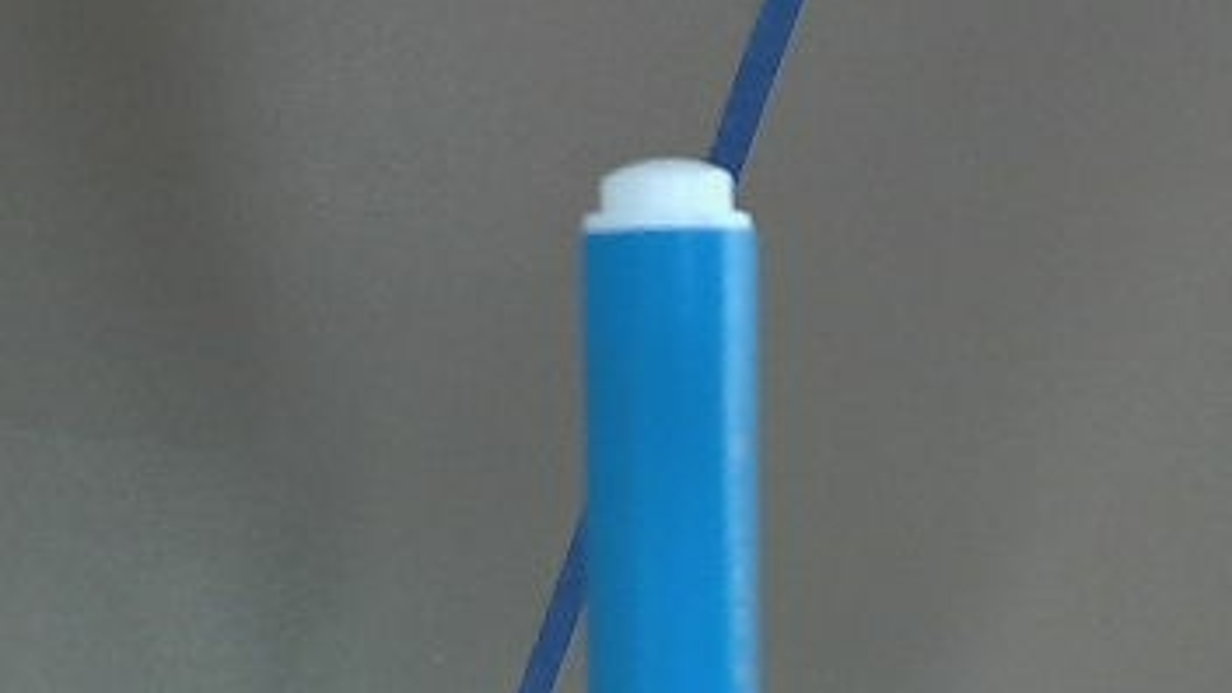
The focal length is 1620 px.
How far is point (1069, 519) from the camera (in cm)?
47.6
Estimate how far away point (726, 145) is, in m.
0.414
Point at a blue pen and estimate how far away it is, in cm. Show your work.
Position in the image: (666, 236)
Edge pixels: (588, 653), (753, 652)
Size in the image = √((753 - 588)² + (653 - 652)²) = 165 px
True size ≈ 1.4 cm
Distance = focal length · true size / size in the image = 1620 · 1.4 / 165 = 13.7 cm
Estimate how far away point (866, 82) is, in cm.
41.0
